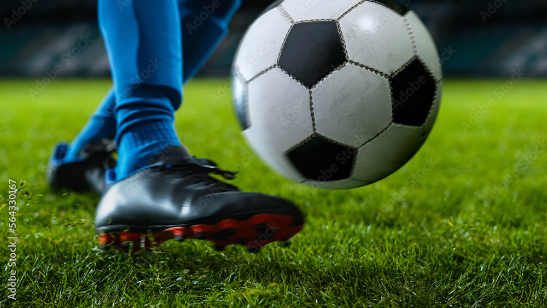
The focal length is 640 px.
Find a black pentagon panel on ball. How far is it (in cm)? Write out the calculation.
Pixel: (323, 159)
Endpoints: (286, 155), (354, 162)
Size in the image = √((354 − 286)² + (162 − 155)²) = 68 px
Real size ≈ 7.8 cm
Distance = focal length × real size ÷ size in the image = 640 × 7.8 ÷ 68 = 73.4 cm
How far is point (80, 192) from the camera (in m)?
1.01
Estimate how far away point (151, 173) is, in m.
0.73
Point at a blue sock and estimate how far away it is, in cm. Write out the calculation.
Pixel: (95, 126)
Endpoints: (69, 160), (115, 99)
Size in the image = √((115 − 69)² + (160 − 99)²) = 76 px
Real size ≈ 11.8 cm
Distance = focal length × real size ÷ size in the image = 640 × 11.8 ÷ 76 = 99.4 cm
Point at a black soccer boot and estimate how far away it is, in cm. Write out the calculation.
Pixel: (190, 208)
Endpoints: (100, 202), (302, 216)
Size in the image = √((302 − 100)² + (216 − 202)²) = 202 px
Real size ≈ 22.2 cm
Distance = focal length × real size ÷ size in the image = 640 × 22.2 ÷ 202 = 70.3 cm
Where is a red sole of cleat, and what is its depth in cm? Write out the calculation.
Pixel: (214, 233)
Endpoints: (99, 242), (301, 227)
Size in the image = √((301 − 99)² + (242 − 227)²) = 203 px
Real size ≈ 21.5 cm
Distance = focal length × real size ÷ size in the image = 640 × 21.5 ÷ 203 = 67.8 cm
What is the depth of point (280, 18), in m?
0.76
